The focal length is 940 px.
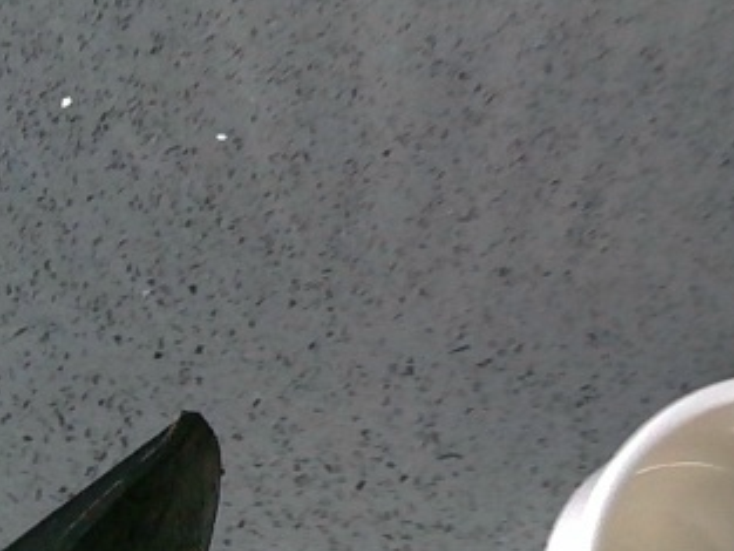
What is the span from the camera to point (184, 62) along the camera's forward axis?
1.022 feet

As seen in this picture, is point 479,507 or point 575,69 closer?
point 479,507

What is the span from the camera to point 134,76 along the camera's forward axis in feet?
1.018

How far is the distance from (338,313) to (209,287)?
39 mm

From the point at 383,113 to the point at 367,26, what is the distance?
3.3cm

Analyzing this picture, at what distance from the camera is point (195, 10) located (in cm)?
31.8

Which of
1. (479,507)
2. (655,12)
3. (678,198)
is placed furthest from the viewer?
(655,12)

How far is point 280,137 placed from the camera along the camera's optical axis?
0.302 metres

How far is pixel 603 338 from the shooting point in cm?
27.8

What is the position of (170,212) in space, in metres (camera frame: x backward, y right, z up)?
(-0.295, -0.059, 0.019)

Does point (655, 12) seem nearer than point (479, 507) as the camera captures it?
No

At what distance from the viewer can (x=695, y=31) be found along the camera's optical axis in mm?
310

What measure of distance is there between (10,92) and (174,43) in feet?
0.171

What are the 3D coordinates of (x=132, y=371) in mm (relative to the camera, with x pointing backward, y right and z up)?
(-280, -66, -27)

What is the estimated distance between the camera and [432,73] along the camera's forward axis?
308 mm

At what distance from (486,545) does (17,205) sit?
171mm

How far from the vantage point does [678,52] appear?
308 millimetres

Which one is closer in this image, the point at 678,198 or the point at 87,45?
the point at 678,198

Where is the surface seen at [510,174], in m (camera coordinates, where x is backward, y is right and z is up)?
(-0.295, 0.046, 0.032)

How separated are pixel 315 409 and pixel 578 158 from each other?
11.4 cm

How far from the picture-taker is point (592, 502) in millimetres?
179

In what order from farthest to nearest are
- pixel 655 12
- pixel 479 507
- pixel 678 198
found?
1. pixel 655 12
2. pixel 678 198
3. pixel 479 507

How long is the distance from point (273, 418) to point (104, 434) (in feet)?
0.152
